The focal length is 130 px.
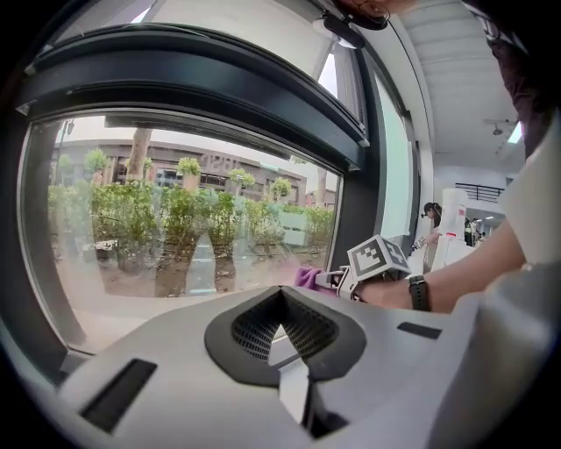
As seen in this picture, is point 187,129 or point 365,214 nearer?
point 187,129

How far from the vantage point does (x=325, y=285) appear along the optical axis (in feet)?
0.901

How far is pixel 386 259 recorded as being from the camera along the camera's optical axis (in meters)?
0.159

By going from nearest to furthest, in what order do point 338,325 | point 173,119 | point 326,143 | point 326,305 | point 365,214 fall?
1. point 338,325
2. point 326,305
3. point 173,119
4. point 326,143
5. point 365,214

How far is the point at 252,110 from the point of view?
0.165 metres

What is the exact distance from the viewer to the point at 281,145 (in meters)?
0.256

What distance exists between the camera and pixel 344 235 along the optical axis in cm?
39.2

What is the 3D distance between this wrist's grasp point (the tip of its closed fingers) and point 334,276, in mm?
191

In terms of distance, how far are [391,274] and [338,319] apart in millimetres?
181

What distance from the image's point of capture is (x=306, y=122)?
0.199 m

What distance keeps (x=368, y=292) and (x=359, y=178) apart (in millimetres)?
313

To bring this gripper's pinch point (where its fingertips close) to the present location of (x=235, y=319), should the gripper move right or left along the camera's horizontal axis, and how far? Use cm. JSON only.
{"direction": "left", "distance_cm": 3.1}

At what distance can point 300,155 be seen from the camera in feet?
0.965

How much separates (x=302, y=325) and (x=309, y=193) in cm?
32.0

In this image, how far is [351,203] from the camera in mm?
376

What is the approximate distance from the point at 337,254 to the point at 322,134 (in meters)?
0.348

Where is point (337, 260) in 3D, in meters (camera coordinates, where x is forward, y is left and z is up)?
(0.405, -0.189, -0.120)

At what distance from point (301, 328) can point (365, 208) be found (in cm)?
36.7

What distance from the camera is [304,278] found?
0.325 meters

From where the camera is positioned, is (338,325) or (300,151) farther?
(300,151)

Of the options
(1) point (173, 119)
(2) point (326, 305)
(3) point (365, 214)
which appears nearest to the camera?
(2) point (326, 305)

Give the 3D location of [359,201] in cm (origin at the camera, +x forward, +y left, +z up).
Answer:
(35.3, -23.4, 6.5)

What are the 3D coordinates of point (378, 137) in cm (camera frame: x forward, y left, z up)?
(28.0, -27.3, 24.0)

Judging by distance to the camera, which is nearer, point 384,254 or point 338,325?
point 338,325

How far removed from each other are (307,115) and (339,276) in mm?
314

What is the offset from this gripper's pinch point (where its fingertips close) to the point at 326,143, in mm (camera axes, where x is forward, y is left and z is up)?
(124, -85, 214)

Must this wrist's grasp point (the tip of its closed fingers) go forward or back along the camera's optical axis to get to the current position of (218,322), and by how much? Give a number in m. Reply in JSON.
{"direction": "back", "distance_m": 0.055}
